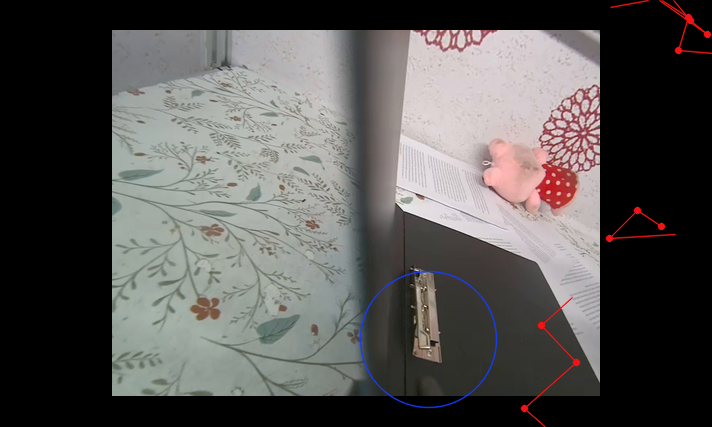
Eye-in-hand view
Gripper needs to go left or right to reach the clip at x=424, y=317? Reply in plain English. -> Right, judging by the image.
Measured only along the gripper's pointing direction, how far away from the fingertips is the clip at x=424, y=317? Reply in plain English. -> 13.7 cm ahead.
